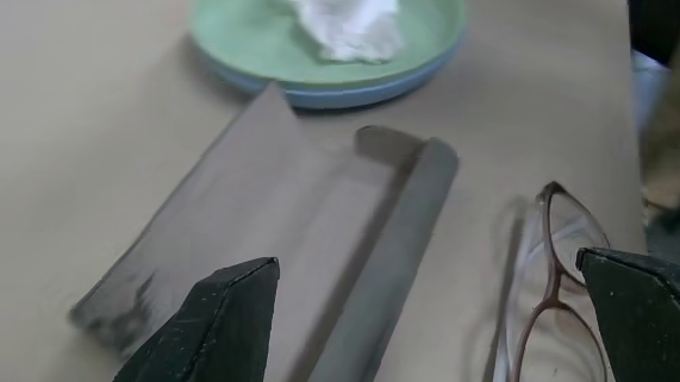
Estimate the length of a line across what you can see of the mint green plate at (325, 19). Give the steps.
True size ≈ 17.6 cm
Edges: (192, 19), (465, 19)
Size in pixels = 465 − 192 = 273 px
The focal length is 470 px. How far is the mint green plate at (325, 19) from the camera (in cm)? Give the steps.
Distance from the camera = focal length × true size ÷ size in pixels = 470 × 17.6 ÷ 273 = 30.3 cm
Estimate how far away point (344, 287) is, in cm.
21.0
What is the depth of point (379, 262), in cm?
19.1
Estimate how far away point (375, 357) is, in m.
0.170
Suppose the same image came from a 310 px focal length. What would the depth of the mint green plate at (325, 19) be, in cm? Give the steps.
Distance from the camera = focal length × true size ÷ size in pixels = 310 × 17.6 ÷ 273 = 20.0 cm
